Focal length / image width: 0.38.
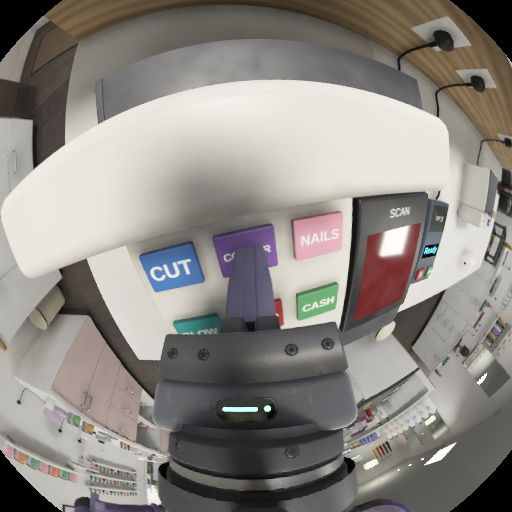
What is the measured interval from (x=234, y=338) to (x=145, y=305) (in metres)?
0.297

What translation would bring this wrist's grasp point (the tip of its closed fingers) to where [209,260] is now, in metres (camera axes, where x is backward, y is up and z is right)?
(-0.013, -0.003, -0.032)

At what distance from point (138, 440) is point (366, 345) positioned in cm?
308.0

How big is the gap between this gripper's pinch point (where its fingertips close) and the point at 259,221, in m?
0.026

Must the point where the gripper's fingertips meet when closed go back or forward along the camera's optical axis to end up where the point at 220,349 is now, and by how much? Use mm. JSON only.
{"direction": "back", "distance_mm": 67}

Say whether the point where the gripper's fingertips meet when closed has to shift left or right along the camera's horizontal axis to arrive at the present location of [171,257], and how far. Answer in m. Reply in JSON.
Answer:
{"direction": "left", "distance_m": 0.057}

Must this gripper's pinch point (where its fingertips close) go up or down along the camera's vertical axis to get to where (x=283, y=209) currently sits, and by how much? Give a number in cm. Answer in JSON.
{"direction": "up", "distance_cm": 3.4}

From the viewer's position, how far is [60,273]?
0.963 meters

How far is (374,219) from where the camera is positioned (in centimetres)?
17.1

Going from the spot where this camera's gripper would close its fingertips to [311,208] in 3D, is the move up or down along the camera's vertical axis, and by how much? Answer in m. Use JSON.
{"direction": "up", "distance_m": 0.036}

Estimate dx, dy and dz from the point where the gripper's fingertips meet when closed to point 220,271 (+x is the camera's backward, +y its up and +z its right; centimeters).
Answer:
(-1.9, -1.2, -2.4)

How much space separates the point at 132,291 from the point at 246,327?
0.917 ft

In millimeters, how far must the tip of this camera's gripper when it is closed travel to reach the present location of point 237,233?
18

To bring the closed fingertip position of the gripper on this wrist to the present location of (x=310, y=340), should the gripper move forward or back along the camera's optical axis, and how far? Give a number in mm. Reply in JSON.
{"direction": "back", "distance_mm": 68}

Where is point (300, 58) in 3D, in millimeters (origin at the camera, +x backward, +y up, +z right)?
(-101, 171, 38)

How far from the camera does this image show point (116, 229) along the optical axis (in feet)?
0.106

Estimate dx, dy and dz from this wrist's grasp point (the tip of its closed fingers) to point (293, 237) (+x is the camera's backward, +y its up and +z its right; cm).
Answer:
(-1.2, 1.4, 3.1)

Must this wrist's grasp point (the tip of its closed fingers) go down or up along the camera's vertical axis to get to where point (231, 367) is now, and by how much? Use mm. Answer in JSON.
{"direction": "down", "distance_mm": 38}

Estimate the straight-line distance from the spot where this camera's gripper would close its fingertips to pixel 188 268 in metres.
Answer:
0.047

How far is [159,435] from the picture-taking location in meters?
1.521
